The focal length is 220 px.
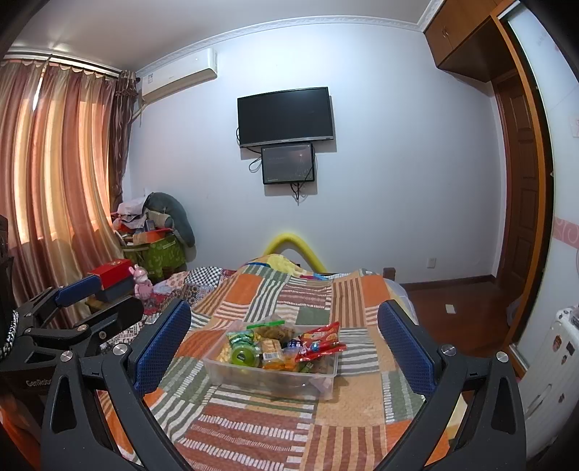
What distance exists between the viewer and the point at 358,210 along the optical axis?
1.669 metres

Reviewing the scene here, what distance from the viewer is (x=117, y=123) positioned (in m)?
1.554

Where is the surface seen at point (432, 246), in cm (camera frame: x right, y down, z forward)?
(129.5, 5.2, 162.4)

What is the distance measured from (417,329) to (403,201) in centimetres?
178.1

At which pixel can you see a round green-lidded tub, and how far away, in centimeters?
(243, 356), 36.7 centimeters

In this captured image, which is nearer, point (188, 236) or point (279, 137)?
point (279, 137)

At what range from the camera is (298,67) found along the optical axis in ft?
4.722

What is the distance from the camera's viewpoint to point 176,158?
1817 millimetres

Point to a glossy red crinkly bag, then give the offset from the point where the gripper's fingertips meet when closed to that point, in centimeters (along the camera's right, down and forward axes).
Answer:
(320, 336), offset (7.2, 14.9, 27.3)

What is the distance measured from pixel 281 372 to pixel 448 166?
77.00 inches

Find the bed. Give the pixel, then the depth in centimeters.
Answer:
[253, 427], 27.0 centimeters

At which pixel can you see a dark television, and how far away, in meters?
(285, 118), 1.513 meters

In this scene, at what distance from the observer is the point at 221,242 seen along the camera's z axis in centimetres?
193.6

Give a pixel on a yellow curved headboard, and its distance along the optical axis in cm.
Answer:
[289, 240], 180.6 cm

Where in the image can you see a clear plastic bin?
[269, 373]

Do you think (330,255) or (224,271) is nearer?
(224,271)

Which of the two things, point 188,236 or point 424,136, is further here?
point 188,236

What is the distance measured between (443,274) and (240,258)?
1882mm

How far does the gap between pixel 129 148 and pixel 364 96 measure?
2.374 meters

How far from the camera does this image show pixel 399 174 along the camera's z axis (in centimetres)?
153.3

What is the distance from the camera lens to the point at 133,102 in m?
1.693

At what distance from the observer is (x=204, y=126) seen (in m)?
1.702

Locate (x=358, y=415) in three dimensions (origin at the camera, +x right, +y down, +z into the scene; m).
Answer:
(0.127, 0.294, 0.278)
